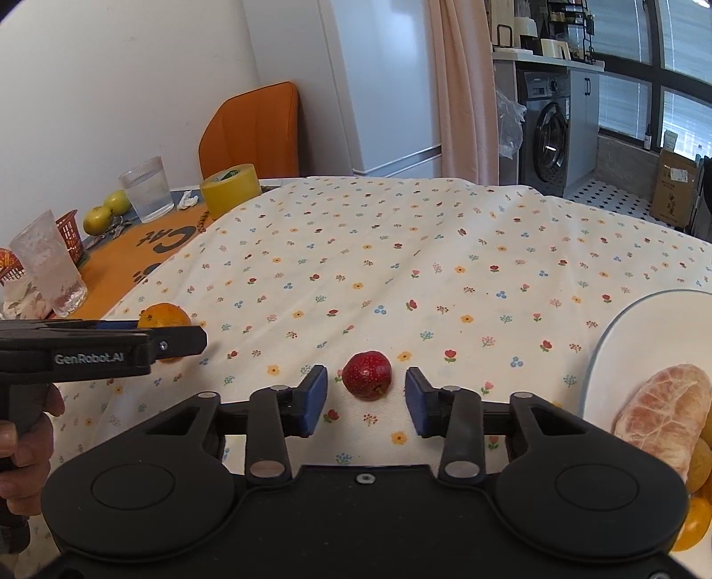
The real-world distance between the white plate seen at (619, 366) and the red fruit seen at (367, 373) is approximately 12 cm.
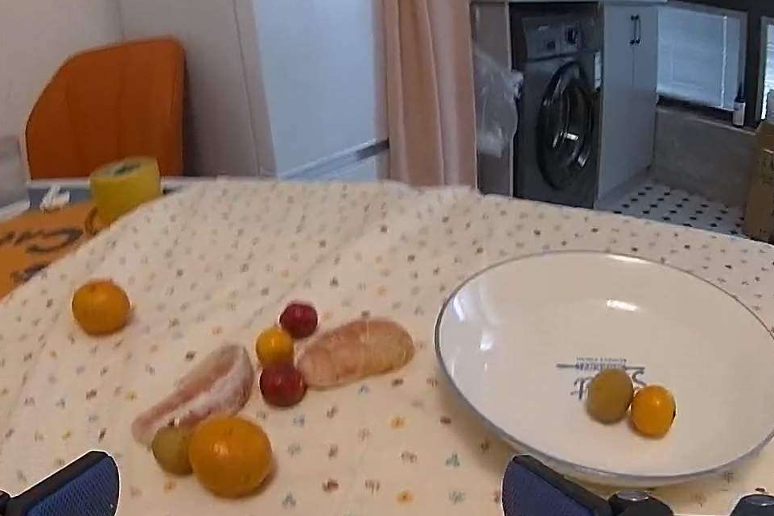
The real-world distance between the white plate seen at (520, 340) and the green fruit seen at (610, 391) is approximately 8 cm.
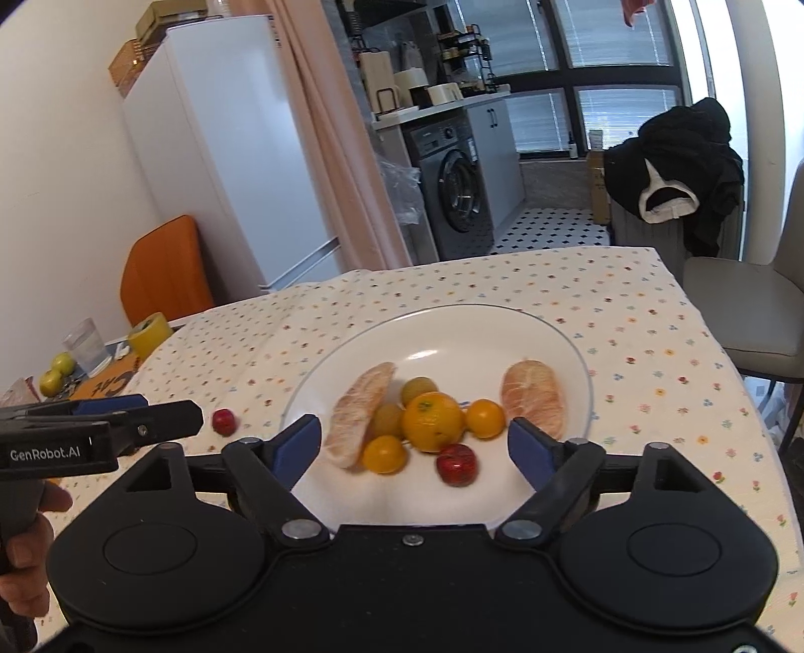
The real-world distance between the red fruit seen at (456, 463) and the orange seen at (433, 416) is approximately 3 cm.
